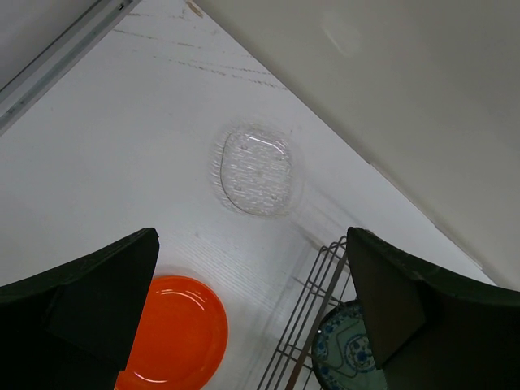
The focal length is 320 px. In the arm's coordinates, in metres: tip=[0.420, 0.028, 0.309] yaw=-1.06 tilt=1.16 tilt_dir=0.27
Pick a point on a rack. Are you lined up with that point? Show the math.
Rack: pixel (327, 286)
Spot straight below the gripper: (145, 255)
Gap right in the image ≈ 0.295 m
Gap up in the image ≈ -0.047 m
Image right, in the arm's axes = (cos(yaw), sin(yaw)) = (cos(-1.06), sin(-1.06)) = (0.489, -0.872)
Image up, in the arm's axes = (-sin(yaw), cos(yaw)) = (0.872, 0.489)
Move = gap right * image right + gap up * image up = 0.295 * (0.489, -0.872) + (-0.047) * (0.872, 0.489) = (0.103, -0.280) m
Goal = tip + move = (0.420, 0.028) + (0.103, -0.280) = (0.523, -0.252) m
Distance to move = sqrt(0.103^2 + (-0.280)^2) = 0.298 m
Lined up (within 0.02 m)? 0.298 >= 0.02, so no
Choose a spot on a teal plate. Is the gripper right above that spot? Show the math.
Teal plate: pixel (344, 365)
Spot straight below the gripper: (145, 255)
Gap right in the image ≈ 0.269 m
Gap up in the image ≈ -0.153 m
Image right, in the arm's axes = (cos(yaw), sin(yaw)) = (cos(-1.06), sin(-1.06)) = (0.489, -0.872)
Image up, in the arm's axes = (-sin(yaw), cos(yaw)) = (0.872, 0.489)
Move = gap right * image right + gap up * image up = 0.269 * (0.489, -0.872) + (-0.153) * (0.872, 0.489) = (-0.002, -0.309) m
Goal = tip + move = (0.420, 0.028) + (-0.002, -0.309) = (0.418, -0.281) m
Distance to move = sqrt((-0.002)^2 + (-0.309)^2) = 0.309 m
Lined up (within 0.02 m)? 0.309 >= 0.02, so no
